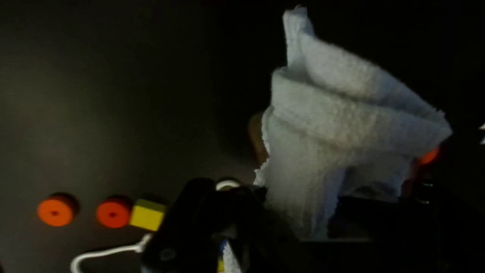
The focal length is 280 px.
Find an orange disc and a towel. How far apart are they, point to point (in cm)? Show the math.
Orange disc: pixel (113, 211), depth ≈ 33.0 cm
Towel: pixel (349, 125), depth ≈ 10.8 cm
Gap across the image ≈ 21.6 cm
Depth gap = 33.0 − 10.8 = 22.2 cm
Straight-line distance = √(gap across the image² + depth gap²) = √(21.6² + 22.2²) = 31.0 cm
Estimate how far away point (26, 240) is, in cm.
34.7
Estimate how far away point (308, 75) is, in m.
0.123
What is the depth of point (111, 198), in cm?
32.9
